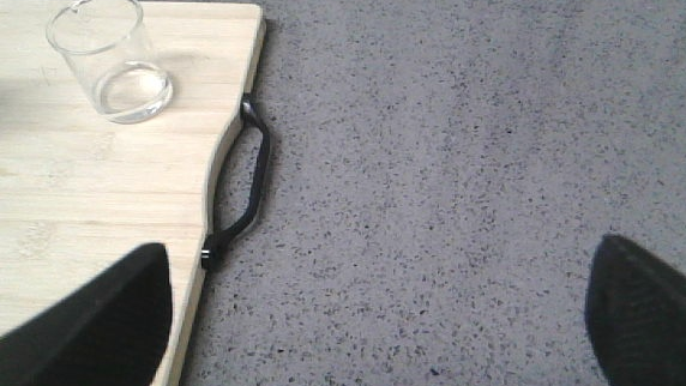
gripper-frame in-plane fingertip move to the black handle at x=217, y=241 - 85 millimetres left, then 91 millimetres down
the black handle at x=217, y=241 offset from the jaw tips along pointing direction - 162 millimetres
